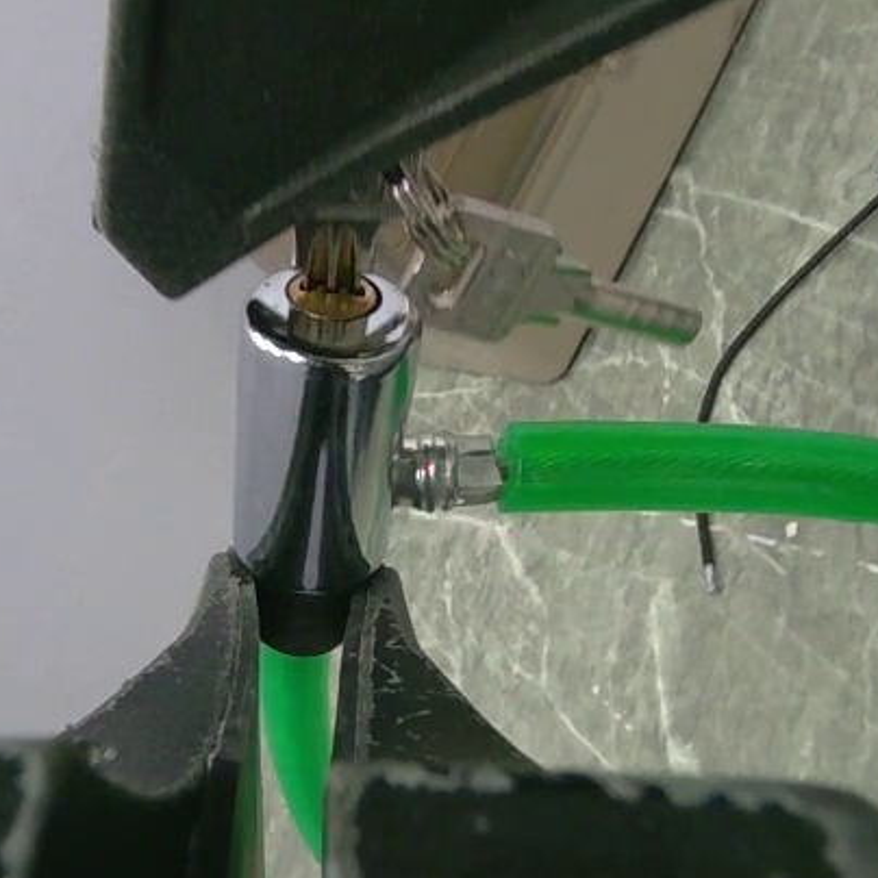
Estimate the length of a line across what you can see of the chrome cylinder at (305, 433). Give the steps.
True span ≈ 2.0 cm
Opposite edges: (238, 430), (398, 438)
Span in pixels = √((398 - 238)² + (438 - 430)²) = 160 px
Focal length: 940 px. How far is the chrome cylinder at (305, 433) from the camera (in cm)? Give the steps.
Distance = focal length × true span / span in pixels = 940 × 2.0 / 160 = 11.8 cm
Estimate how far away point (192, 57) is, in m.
0.085
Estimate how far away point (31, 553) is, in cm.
71.0
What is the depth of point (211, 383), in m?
0.763
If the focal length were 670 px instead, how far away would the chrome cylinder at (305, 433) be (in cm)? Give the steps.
Distance = focal length × true span / span in pixels = 670 × 2.0 / 160 = 8.4 cm
